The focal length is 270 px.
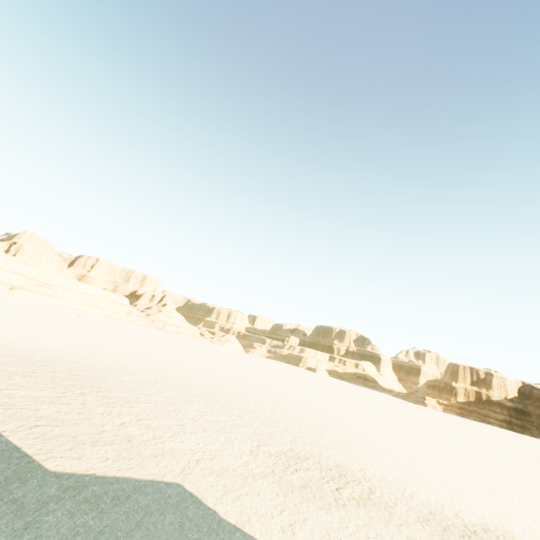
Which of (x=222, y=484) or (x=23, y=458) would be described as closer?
(x=23, y=458)

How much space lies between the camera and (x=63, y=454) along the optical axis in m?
7.46

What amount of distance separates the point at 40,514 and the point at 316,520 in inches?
265

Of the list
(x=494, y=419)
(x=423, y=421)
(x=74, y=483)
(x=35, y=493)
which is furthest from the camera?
(x=494, y=419)

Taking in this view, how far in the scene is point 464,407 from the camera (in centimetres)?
7588

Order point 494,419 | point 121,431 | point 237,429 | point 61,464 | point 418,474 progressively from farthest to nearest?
point 494,419
point 418,474
point 237,429
point 121,431
point 61,464

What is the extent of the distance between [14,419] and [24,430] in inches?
34.3

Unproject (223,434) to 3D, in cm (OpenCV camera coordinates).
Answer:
(-215, 754, 1240)

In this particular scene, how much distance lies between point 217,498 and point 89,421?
18.9 ft

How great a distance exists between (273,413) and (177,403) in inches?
293

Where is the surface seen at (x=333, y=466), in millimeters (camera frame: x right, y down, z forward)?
(2894, 8912, 12266)

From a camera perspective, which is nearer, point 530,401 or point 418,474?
point 418,474

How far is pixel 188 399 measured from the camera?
654 inches

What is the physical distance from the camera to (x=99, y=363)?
19594 mm

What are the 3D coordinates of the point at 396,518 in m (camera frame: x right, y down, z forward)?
(4.24, 8.35, 9.08)

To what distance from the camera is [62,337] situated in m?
26.2

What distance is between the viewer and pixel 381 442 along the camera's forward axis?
19.6 metres

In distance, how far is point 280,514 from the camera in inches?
295

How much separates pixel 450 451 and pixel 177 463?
25.5 meters

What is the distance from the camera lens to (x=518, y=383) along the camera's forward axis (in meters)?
79.4

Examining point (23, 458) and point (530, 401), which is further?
point (530, 401)

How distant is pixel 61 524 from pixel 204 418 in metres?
9.04

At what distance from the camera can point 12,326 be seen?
2464cm
